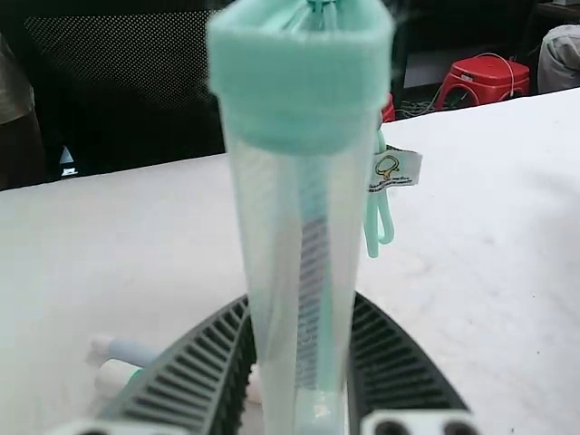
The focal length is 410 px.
Operator: Compared with the point at 455,340, is the point at 499,276 closer to the camera?
Robot: Nope
Operator: Is the point at 131,28 set back farther from the camera than the point at 115,355?
Robot: Yep
Operator: Okay, how far behind the point at 19,307 does the point at 520,106 sit? Report lengths in cm.
Robot: 24.2
Operator: Find the depth of the point at 555,318. Report lengths in cm.
Robot: 27.3
Operator: Can you estimate how far the point at 555,318 is from the point at 520,106? Report lengths in cm.
Robot: 37.2
